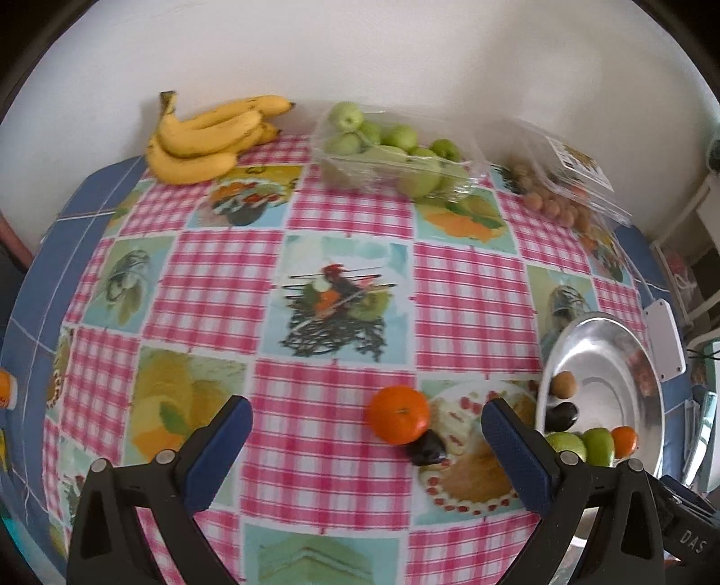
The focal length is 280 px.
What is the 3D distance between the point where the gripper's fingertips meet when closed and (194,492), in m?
0.090

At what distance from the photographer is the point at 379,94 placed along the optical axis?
11.32 inches

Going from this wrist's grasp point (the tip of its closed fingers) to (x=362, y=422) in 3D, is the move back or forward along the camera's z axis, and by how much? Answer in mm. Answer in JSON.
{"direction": "forward", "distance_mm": 58}

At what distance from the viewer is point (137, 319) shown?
0.667 ft

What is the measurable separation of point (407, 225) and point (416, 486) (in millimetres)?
234

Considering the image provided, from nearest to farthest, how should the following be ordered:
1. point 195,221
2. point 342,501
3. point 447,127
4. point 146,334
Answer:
point 342,501 < point 146,334 < point 195,221 < point 447,127

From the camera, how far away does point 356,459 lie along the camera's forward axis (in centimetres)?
17.7

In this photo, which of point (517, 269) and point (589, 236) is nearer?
point (517, 269)

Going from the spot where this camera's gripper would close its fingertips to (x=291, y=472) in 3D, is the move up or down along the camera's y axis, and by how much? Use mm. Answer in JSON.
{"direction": "down", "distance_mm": 75}

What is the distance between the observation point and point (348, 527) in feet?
0.506

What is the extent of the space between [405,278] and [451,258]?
0.055 m

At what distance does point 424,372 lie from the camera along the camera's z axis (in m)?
0.207

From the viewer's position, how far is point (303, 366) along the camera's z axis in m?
0.203

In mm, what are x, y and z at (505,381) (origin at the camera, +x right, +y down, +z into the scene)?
(118, 54, 208)

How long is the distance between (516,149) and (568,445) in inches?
15.88

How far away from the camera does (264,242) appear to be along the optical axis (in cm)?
24.6

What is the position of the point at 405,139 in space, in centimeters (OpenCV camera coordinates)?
(5.0, -21.6, 28.6)

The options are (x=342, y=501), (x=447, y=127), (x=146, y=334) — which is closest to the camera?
(x=342, y=501)

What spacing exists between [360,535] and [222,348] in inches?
7.01

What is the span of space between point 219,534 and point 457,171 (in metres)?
0.381

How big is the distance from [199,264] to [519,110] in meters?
0.459

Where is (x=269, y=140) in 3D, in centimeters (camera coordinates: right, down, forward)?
(-13.4, -25.0, 31.7)

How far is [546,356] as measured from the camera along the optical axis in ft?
0.724

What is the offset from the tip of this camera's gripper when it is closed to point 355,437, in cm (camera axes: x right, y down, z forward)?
(-0.6, 5.1, 5.3)

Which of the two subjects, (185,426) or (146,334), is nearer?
(185,426)

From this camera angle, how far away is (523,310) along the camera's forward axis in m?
0.237

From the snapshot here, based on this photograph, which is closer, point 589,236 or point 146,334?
point 146,334
